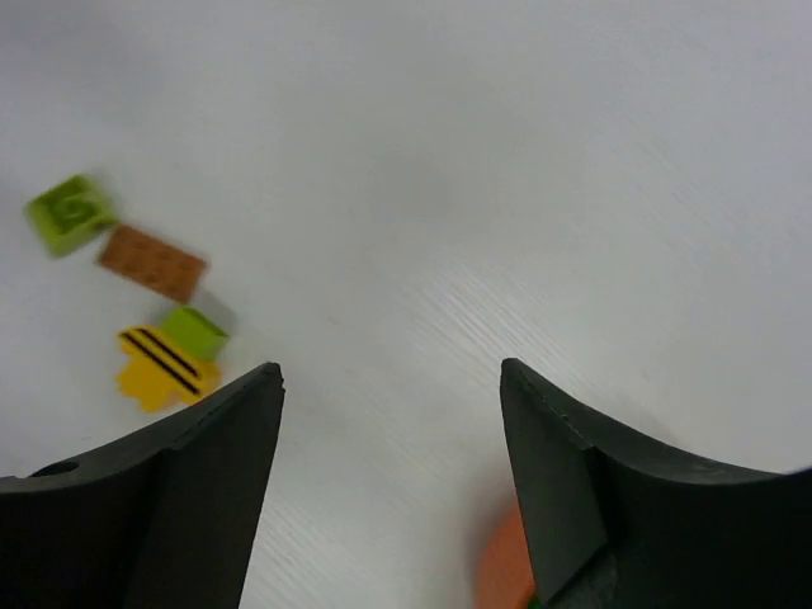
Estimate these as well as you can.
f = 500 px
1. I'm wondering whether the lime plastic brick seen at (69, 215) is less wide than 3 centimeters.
no
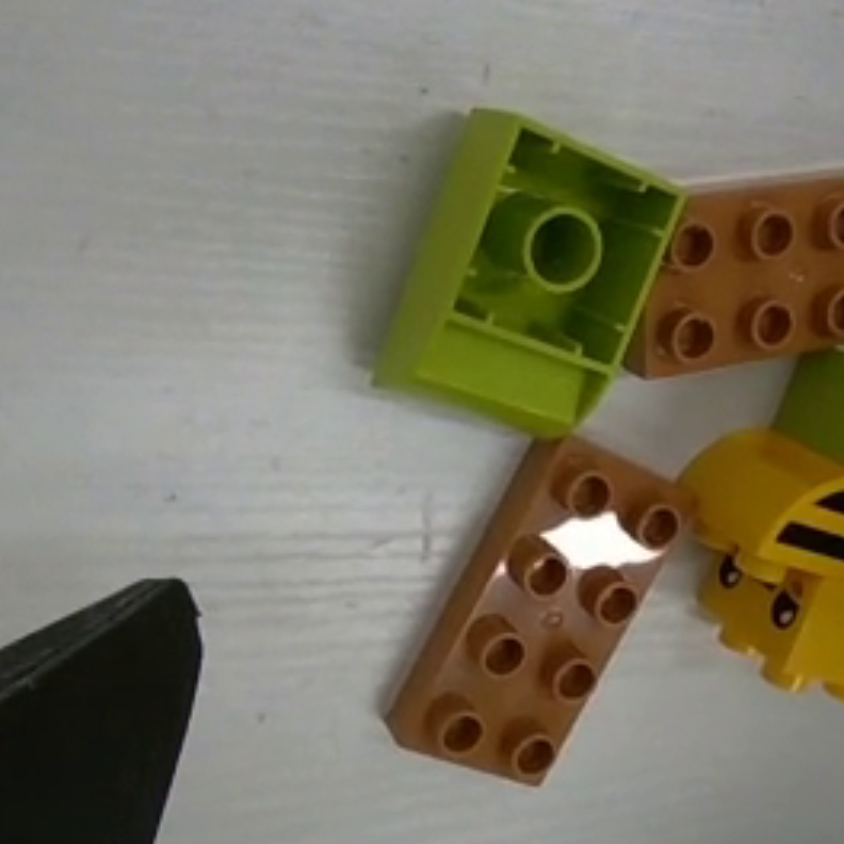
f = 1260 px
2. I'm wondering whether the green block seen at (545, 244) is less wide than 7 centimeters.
yes
